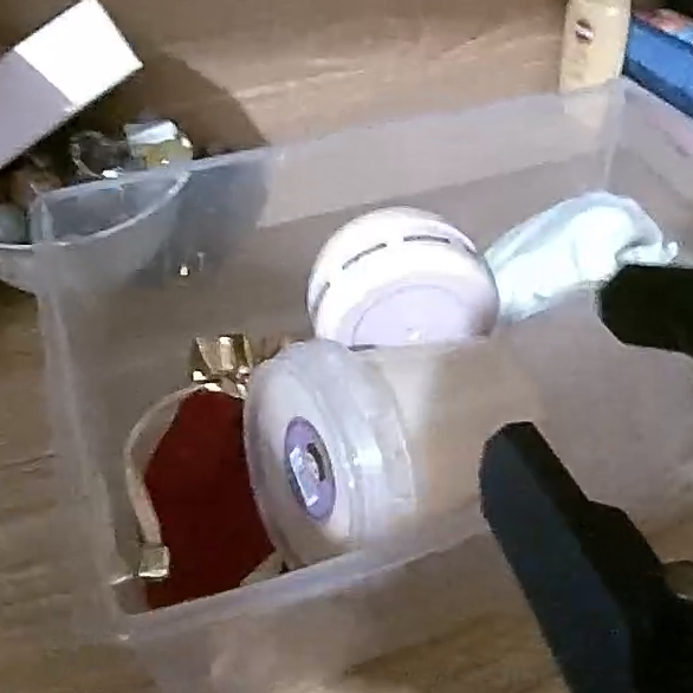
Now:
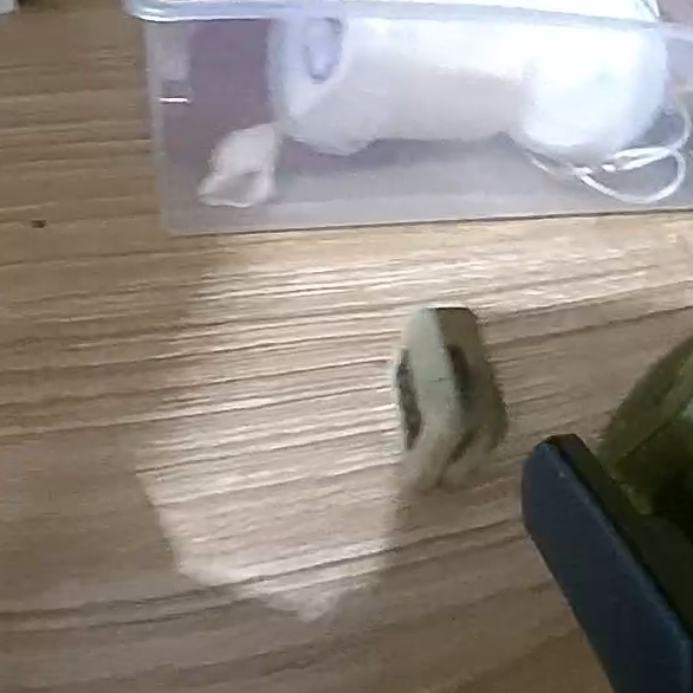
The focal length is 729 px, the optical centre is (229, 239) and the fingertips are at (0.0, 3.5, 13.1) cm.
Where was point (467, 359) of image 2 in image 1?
out of view
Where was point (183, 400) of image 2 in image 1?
out of view
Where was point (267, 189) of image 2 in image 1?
[279, 669]
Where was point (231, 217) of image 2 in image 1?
[245, 690]
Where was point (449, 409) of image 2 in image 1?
out of view
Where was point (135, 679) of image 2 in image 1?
out of view
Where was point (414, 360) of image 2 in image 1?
out of view
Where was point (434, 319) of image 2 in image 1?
out of view
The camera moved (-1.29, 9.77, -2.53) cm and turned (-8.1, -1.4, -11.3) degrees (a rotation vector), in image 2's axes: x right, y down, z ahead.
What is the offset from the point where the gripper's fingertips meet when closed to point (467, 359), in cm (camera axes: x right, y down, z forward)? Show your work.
Match in image 1: out of view, so can't triangulate
Depth ≈ 14.8 cm
Right of the camera ≈ 5.1 cm
Down from the camera ≈ 2.6 cm
Offset = (right, down, depth) - fingertips = (5.1, 2.6, 14.8) - (0.0, 3.5, 13.1) = (5.1, -0.9, 1.7) cm
If I closed now, would that point be between the fingertips? no
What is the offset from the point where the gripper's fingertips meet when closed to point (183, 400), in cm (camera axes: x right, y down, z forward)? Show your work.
Match in image 1: out of view, so can't triangulate
Depth ≈ 16.6 cm
Right of the camera = (x - centre x) × depth / focal length = (183 - 229) × 16.6 / 729 = -1.0 cm
Down from the camera = (y - centre y) × depth / focal length = (400 - 239) × 16.6 / 729 = 3.7 cm
Offset = (right, down, depth) - fingertips = (-1.0, 3.7, 16.6) - (0.0, 3.5, 13.1) = (-1.0, 0.2, 3.5) cm
If I closed now, would that point be between the fingertips? no
